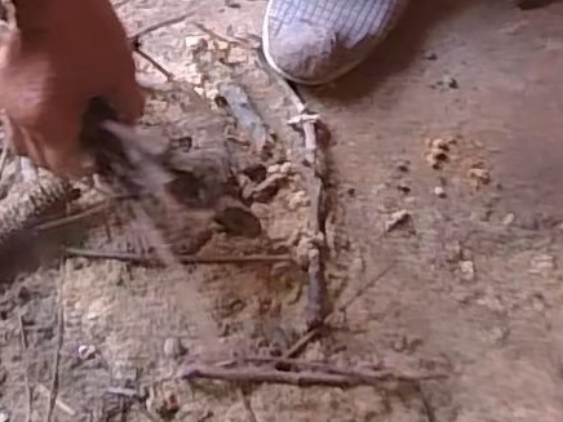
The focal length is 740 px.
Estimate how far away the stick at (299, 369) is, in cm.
43.4
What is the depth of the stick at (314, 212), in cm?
48.0
